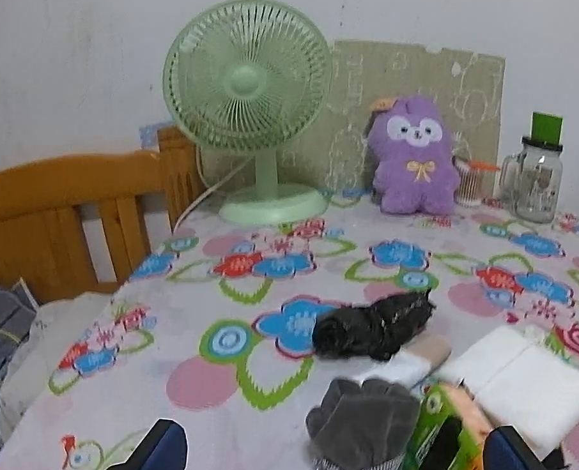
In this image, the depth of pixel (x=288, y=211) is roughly 58.3 cm.
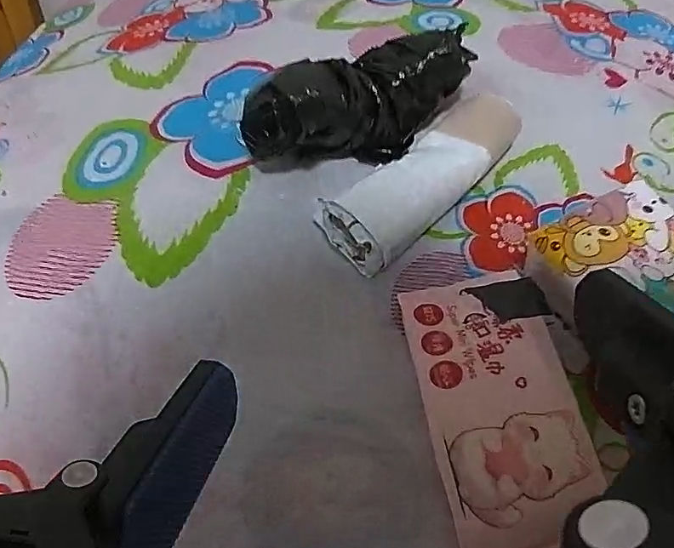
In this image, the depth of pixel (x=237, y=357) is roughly 15.7 cm.
